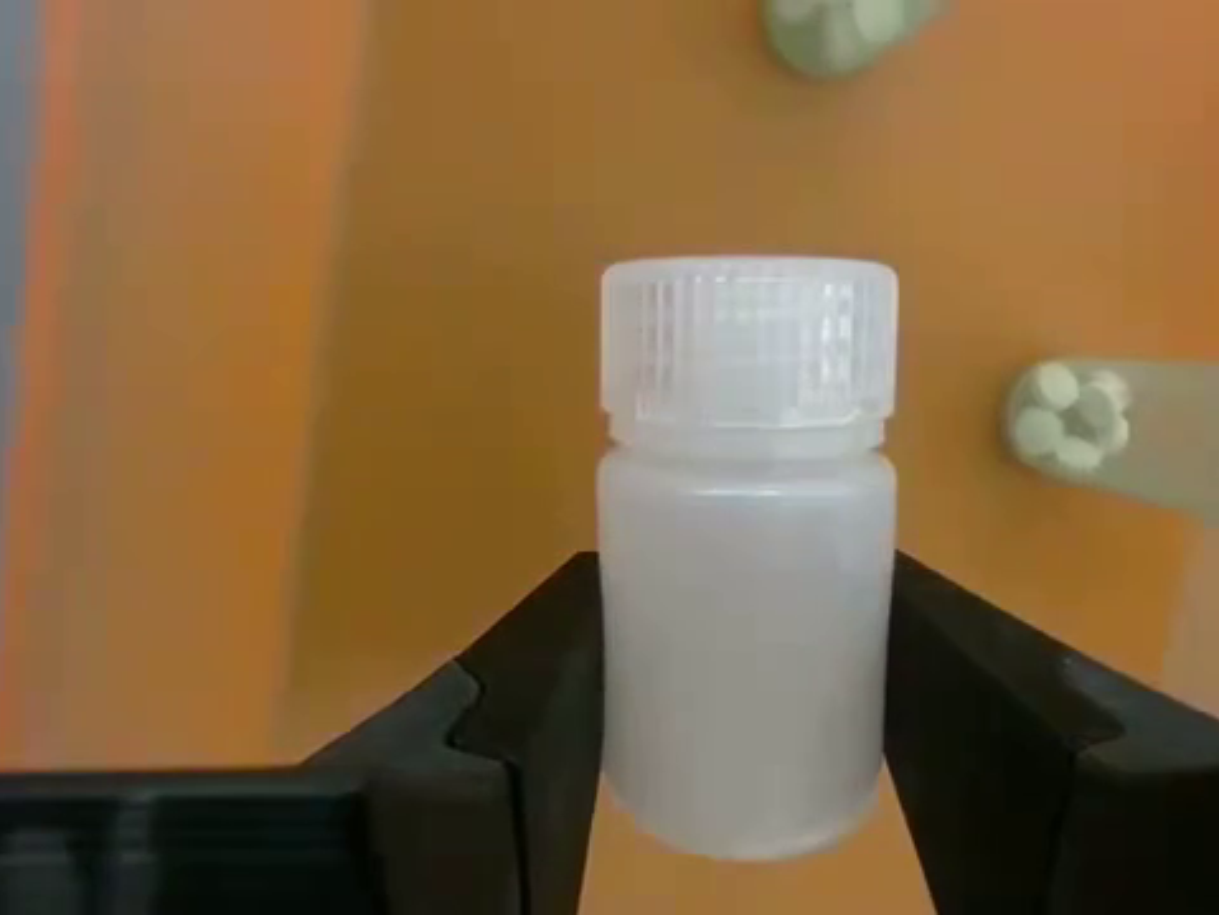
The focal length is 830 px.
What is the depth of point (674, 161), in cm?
14.3
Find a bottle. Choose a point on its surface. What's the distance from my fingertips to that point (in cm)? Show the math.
Where the fingertips would meet: pixel (753, 592), depth ≈ 10.9 cm
Bottle: pixel (745, 479), depth ≈ 8.3 cm
Ahead = object depth - fingertip depth = 8.3 - 10.9 = -2.6 cm
Right of the fingertips ≈ -0.3 cm
Down from the fingertips ≈ -1.6 cm
Distance = √(ahead² + right² + down²) = √((-2.6)² + (-0.3)² + (-1.6)²) = 3.1 cm
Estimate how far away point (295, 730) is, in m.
0.147
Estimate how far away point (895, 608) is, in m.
0.089
